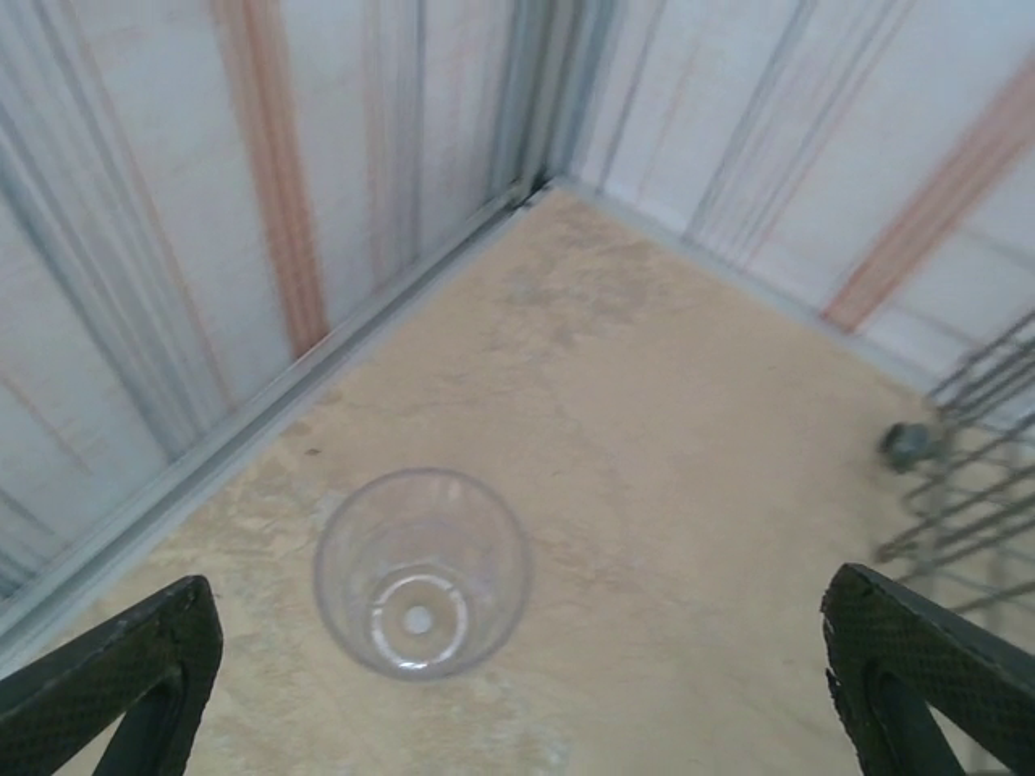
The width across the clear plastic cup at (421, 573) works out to 113 millimetres.
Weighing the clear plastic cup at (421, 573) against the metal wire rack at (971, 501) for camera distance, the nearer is the clear plastic cup.
